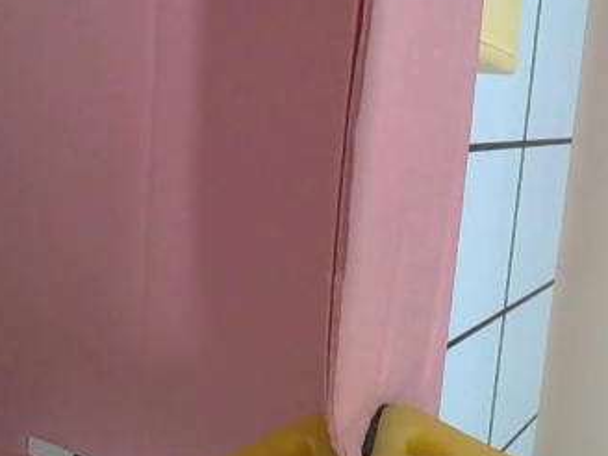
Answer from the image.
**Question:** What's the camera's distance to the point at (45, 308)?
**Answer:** About 14.3 centimetres from the camera.

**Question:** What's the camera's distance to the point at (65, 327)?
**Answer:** About 14.1 centimetres from the camera.

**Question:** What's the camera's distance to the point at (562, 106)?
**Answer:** About 46.3 centimetres from the camera.

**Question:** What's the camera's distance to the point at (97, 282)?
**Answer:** About 13.6 centimetres from the camera.

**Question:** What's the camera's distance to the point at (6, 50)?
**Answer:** About 13.8 centimetres from the camera.

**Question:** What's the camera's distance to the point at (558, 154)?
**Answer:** About 47.2 centimetres from the camera.

